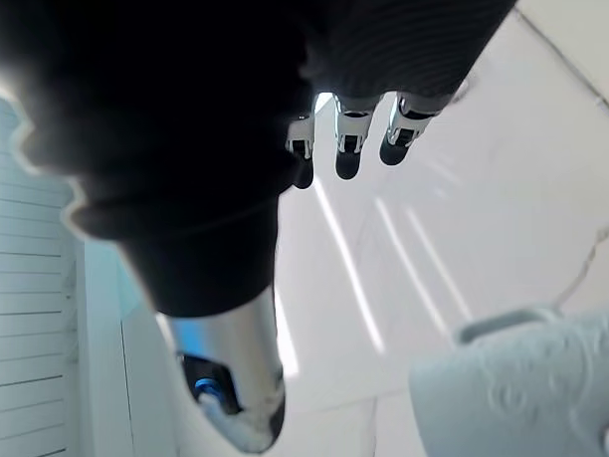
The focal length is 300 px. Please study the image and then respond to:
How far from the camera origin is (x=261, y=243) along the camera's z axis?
65 millimetres

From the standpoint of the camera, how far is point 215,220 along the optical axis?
0.057m

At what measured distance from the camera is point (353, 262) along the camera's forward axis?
82.4 centimetres

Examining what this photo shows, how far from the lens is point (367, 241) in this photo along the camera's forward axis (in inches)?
31.62

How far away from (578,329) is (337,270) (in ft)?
2.079

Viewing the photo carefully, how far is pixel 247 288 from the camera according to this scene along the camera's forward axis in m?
0.064

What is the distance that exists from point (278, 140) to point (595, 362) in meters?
0.277

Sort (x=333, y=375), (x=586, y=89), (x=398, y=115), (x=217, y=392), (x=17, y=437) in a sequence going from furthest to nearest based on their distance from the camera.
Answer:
1. (x=17, y=437)
2. (x=333, y=375)
3. (x=586, y=89)
4. (x=398, y=115)
5. (x=217, y=392)

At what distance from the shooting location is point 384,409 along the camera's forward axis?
714 mm

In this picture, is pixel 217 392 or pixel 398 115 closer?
pixel 217 392

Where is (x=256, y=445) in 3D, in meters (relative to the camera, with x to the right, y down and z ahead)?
(-0.013, 0.059, 0.079)

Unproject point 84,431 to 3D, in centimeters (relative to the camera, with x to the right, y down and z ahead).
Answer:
(-88.6, 81.6, 115.1)

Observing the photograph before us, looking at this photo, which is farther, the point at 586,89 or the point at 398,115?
the point at 586,89

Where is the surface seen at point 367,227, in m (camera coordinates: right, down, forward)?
(0.169, -0.002, 0.809)

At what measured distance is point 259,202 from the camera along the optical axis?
0.206 ft

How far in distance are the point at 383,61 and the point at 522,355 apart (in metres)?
0.248

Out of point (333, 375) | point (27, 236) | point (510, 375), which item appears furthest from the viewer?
point (27, 236)

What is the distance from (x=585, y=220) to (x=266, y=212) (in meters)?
0.701

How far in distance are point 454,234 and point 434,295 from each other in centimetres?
14.3

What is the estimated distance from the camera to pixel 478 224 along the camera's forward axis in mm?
650

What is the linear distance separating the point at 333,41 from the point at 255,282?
61 millimetres

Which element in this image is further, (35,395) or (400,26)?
(35,395)

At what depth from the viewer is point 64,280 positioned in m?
1.450
